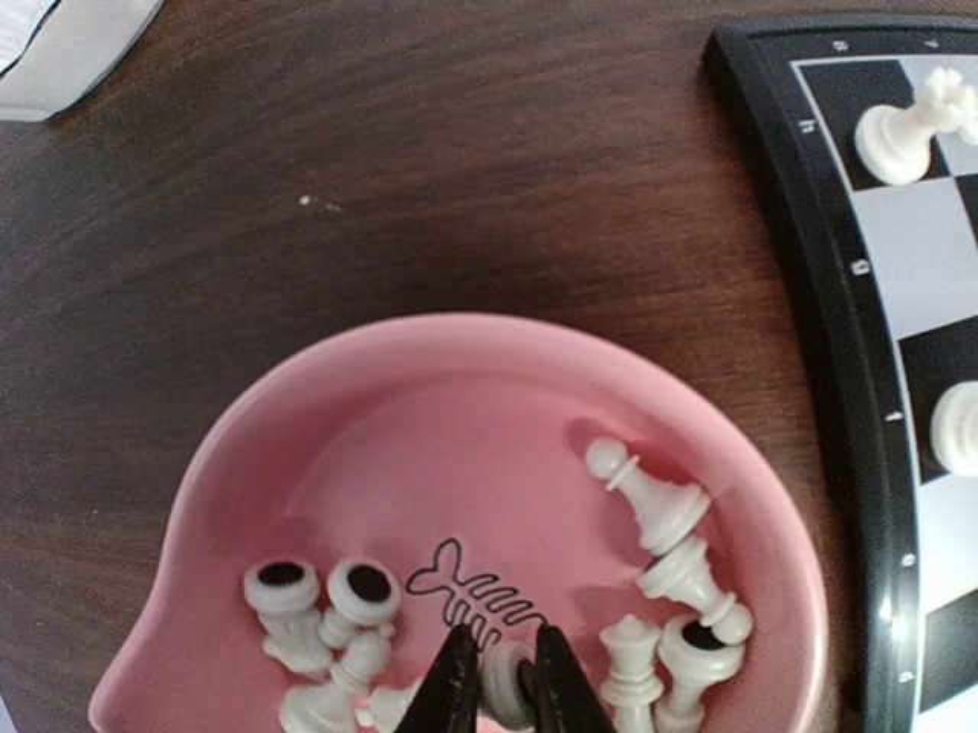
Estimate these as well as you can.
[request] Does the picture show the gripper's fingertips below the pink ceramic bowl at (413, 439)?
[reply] yes
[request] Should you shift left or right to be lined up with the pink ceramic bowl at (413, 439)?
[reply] left
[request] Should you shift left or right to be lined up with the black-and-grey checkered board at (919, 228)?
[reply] right
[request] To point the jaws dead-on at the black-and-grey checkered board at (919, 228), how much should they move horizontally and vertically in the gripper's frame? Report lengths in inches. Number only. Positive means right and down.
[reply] [3.5, -3.3]
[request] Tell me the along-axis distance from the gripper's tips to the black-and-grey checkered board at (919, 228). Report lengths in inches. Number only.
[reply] 1.1
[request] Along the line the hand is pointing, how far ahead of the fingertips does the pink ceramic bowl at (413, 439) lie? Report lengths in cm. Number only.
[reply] 2.9
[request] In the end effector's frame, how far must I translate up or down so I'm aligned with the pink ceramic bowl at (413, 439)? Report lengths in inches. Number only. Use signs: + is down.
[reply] -1.2
